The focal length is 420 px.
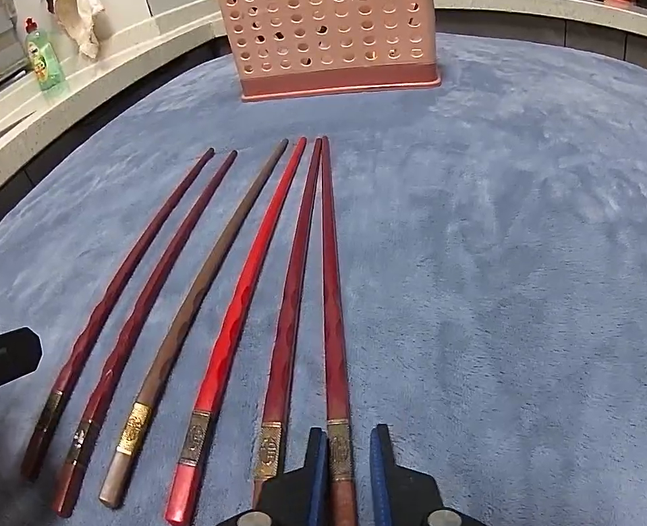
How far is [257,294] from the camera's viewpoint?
0.574ft

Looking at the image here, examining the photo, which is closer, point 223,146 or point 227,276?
point 227,276

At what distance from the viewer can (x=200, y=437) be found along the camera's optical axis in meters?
0.124

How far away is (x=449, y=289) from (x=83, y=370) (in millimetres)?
162

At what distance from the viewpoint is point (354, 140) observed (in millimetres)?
267

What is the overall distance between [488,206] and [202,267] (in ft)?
0.459

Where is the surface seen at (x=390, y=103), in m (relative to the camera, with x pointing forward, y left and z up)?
(0.312, -0.050, 0.127)

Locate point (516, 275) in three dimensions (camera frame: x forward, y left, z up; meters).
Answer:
(0.158, -0.078, -0.003)

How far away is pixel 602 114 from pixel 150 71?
65.3 cm

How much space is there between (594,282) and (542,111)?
0.618ft

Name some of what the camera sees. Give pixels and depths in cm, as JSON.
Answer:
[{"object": "pink perforated plastic utensil holder", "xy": [328, 28], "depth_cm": 31.4}, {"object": "blue plush mat", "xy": [585, 325], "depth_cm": 13.4}]

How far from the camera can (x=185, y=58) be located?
0.708 m

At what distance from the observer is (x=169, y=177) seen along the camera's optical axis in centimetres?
28.3

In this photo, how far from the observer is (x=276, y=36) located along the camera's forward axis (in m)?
0.332

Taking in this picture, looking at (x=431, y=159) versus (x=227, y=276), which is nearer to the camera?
(x=227, y=276)

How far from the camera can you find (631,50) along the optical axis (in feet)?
1.768

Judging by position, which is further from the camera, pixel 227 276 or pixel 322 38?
pixel 322 38

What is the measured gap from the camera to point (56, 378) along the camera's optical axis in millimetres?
162
